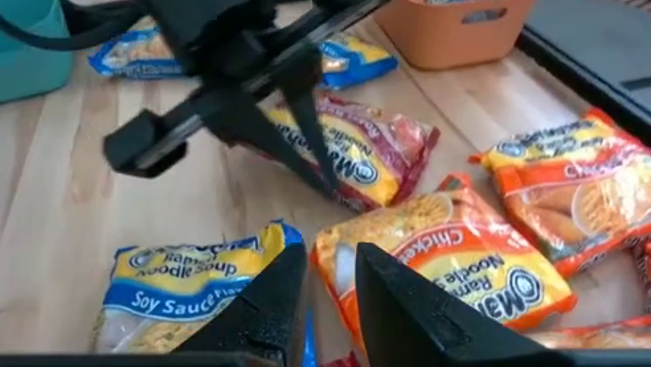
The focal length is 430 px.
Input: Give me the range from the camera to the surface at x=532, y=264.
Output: 10.4 inches
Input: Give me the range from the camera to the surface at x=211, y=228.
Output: 12.9 inches
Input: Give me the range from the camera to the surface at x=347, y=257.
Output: 10.6 inches
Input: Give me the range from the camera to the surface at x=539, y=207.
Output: 11.9 inches
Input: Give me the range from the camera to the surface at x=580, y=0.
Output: 100.4 inches
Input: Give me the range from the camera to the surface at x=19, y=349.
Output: 10.2 inches
